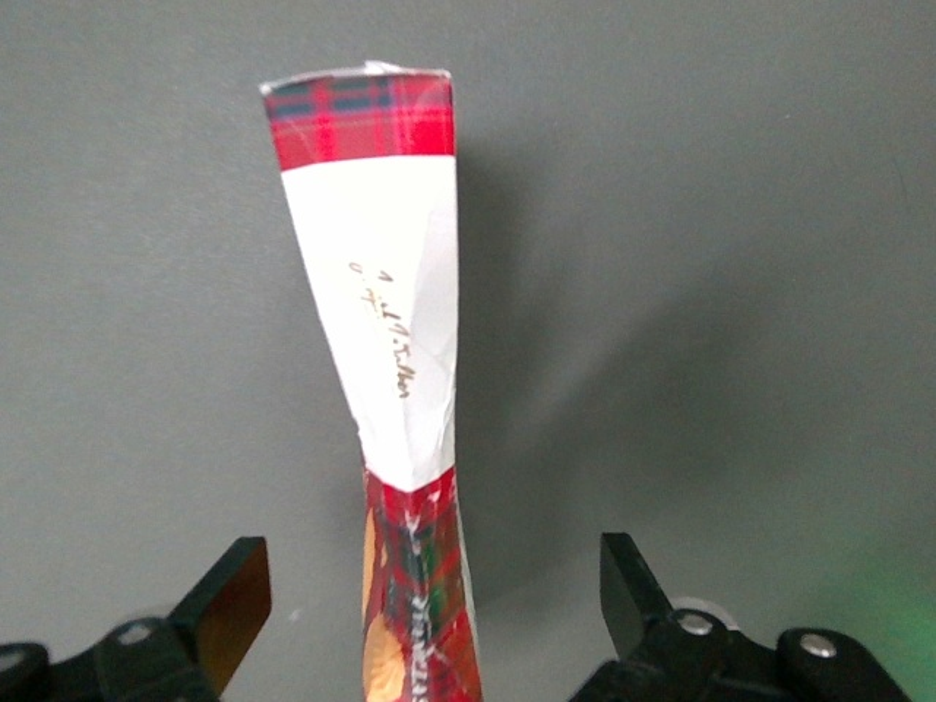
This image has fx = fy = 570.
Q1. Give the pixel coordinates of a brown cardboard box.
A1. brown cardboard box not found

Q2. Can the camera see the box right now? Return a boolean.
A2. true

